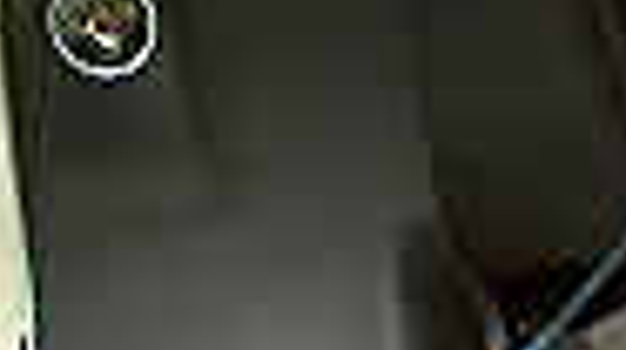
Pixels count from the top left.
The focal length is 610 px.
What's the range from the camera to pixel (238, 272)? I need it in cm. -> ~32.5 centimeters
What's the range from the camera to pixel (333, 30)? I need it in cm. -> ~35.6 centimeters
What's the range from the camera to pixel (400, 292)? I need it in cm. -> ~33.8 centimeters
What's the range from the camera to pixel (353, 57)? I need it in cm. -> ~35.7 centimeters
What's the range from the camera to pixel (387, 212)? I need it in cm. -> ~34.6 centimeters
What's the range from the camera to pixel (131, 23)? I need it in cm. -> ~32.2 centimeters
